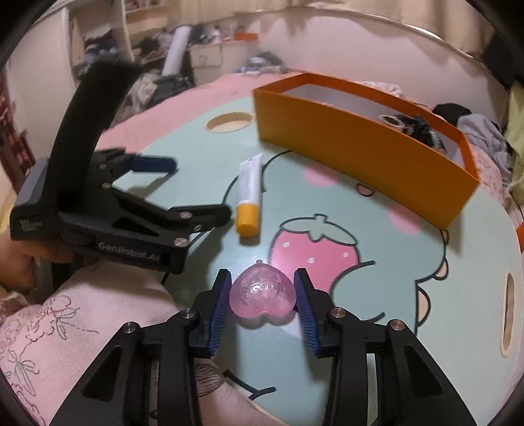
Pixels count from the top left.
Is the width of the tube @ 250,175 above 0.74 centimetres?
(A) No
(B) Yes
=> B
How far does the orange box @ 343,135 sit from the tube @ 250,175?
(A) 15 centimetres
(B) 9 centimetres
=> B
